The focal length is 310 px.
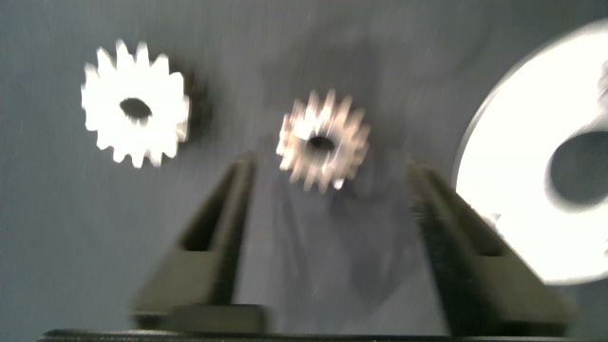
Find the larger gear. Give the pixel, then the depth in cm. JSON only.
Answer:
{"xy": [135, 103], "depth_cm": 14.8}

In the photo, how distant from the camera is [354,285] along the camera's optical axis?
0.201 meters

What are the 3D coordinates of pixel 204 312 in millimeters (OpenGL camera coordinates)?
(-20, -29, -62)

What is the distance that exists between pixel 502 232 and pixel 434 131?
0.074 m

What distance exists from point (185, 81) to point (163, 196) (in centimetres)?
7.1

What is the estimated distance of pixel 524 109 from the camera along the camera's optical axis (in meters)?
0.161

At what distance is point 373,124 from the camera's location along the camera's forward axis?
6.65 inches

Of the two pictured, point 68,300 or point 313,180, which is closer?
point 313,180

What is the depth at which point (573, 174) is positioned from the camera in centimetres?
17.3

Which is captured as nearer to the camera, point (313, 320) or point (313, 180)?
point (313, 180)

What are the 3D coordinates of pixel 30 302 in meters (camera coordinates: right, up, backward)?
(-0.192, -0.093, -0.215)

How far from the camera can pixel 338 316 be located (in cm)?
21.0

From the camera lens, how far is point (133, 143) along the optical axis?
14.5cm

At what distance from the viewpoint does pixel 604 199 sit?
0.177m

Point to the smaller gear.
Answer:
(323,141)

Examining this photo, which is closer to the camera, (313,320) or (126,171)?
(126,171)

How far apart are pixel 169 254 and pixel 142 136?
89mm

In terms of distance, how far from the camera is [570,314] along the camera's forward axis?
6.3 cm

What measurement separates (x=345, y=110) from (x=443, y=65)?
60 mm
